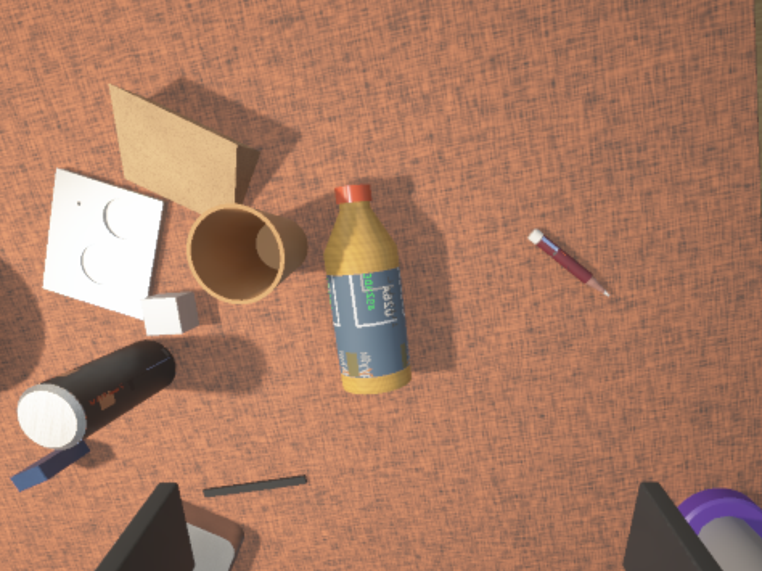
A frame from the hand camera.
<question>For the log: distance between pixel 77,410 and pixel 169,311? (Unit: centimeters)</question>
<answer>Approximately 11.5 cm.</answer>
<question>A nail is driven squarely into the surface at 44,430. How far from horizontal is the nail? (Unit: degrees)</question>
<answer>Approximately 90°.</answer>
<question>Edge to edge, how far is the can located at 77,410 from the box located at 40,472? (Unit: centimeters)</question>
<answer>Approximately 9.4 cm.</answer>
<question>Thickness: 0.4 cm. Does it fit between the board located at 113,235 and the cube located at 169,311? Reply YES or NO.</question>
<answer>YES.</answer>
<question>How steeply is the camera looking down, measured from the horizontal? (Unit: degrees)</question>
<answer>Approximately 79°.</answer>
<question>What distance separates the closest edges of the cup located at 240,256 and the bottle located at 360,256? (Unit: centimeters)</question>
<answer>Approximately 1.9 cm.</answer>
